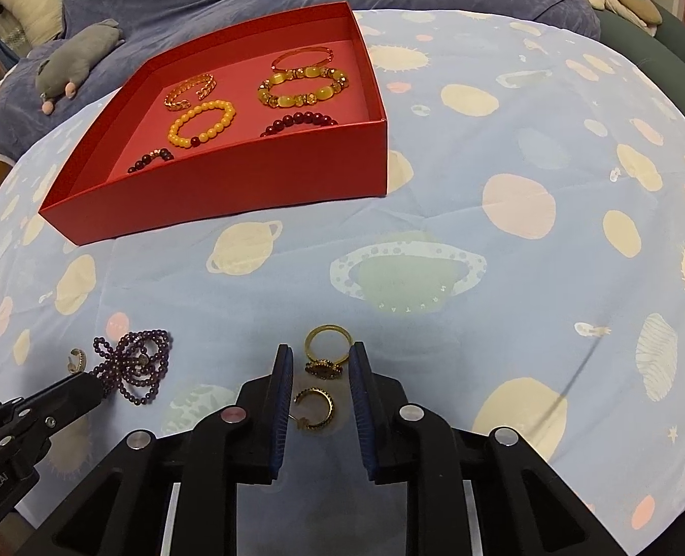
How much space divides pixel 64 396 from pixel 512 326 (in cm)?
21.0

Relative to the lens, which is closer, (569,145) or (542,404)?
(542,404)

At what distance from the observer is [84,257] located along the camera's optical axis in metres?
0.182

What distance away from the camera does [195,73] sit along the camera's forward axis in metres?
0.282

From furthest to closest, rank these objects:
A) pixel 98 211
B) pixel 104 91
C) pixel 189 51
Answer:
pixel 104 91, pixel 189 51, pixel 98 211

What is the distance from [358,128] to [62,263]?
25.2cm

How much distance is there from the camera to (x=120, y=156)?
233mm

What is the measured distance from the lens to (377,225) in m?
0.157

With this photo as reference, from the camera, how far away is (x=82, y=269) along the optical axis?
0.176m

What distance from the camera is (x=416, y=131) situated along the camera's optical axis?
18.7cm

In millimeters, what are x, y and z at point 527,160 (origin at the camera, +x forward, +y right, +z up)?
(166, 119, 74)

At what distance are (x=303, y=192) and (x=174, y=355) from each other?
10.8cm

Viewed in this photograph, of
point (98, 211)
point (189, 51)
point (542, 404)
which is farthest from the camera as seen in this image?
point (189, 51)

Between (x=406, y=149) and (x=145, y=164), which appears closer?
(x=406, y=149)

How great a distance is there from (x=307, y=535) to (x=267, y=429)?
0.231 feet

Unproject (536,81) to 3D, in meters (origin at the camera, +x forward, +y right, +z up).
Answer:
(0.209, 0.184, 0.180)

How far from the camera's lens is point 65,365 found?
0.143 meters

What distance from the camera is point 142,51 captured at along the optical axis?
2.018 feet

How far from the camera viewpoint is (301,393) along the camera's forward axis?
125 mm

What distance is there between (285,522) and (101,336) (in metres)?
0.150

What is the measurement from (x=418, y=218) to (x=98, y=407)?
0.209 m

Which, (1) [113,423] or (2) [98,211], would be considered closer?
(1) [113,423]

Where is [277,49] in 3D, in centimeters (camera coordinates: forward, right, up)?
(27.2, -6.6, 25.0)
